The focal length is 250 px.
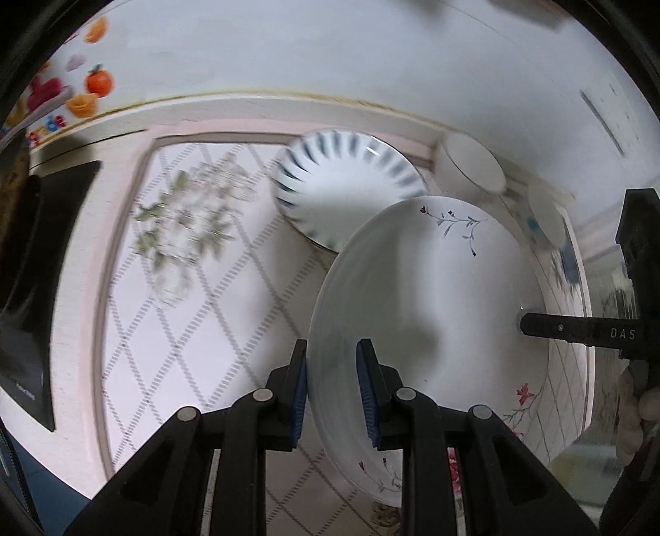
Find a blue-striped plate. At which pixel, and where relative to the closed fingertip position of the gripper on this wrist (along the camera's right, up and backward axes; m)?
(346, 182), offset (0.019, 0.166, -0.190)

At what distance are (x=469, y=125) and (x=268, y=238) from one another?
14.41 inches

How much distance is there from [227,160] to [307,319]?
242 millimetres

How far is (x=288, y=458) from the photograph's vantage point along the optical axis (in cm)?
21.6

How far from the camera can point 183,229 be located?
0.872 feet

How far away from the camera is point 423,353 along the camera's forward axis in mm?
159

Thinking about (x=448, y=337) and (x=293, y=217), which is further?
(x=293, y=217)

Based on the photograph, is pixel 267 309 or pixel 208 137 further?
pixel 208 137

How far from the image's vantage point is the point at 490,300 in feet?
0.56

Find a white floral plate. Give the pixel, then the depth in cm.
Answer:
[433, 297], 16.6 cm

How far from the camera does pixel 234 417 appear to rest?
62mm

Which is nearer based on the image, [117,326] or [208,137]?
[117,326]

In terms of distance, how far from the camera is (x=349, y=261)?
121mm

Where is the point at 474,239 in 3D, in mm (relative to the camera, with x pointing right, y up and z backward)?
(99, 28, -157)

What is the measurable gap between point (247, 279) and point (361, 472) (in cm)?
21.6

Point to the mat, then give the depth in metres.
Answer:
(198, 313), 0.243 metres

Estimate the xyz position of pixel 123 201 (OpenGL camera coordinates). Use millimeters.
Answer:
(-302, 114, -259)

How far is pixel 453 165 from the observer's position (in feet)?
0.98

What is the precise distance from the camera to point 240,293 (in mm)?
257

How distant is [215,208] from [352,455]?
29.2cm
